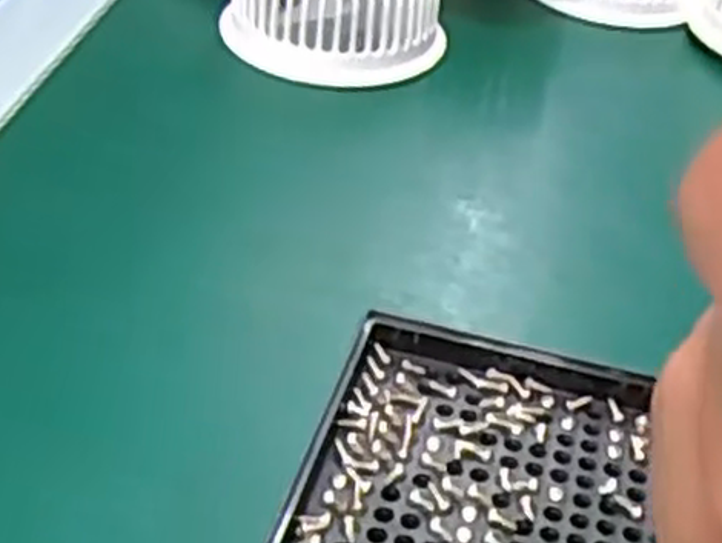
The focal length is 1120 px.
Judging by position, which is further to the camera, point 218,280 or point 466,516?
point 218,280

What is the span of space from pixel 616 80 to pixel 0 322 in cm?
26.3

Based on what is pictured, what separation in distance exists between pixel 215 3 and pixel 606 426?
0.897ft

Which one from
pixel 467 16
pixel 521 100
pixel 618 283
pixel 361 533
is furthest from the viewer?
pixel 467 16

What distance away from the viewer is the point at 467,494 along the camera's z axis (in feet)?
0.834

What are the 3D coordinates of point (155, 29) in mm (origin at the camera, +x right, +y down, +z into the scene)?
(-81, -95, 446)

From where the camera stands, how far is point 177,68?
42.4cm

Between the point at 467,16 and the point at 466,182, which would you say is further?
the point at 467,16

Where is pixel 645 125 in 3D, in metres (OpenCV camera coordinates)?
(0.110, -0.056, 0.423)

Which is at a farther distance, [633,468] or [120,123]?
[120,123]

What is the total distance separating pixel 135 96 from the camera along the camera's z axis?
0.403 meters

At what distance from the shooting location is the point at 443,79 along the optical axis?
17.15 inches

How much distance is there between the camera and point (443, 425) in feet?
0.886

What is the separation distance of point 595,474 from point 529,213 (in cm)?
12.7

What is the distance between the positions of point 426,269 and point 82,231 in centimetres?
10.6

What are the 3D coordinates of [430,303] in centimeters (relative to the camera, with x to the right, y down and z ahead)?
(2.1, 0.9, 32.9)

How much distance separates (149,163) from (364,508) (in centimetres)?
16.7

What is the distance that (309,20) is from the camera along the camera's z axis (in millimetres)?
420

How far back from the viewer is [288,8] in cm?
42.6

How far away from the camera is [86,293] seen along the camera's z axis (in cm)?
33.9

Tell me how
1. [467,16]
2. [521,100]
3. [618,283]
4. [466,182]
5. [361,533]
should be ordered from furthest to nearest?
[467,16]
[521,100]
[466,182]
[618,283]
[361,533]

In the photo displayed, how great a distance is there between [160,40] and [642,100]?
0.628 ft

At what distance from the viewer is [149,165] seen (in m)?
0.371
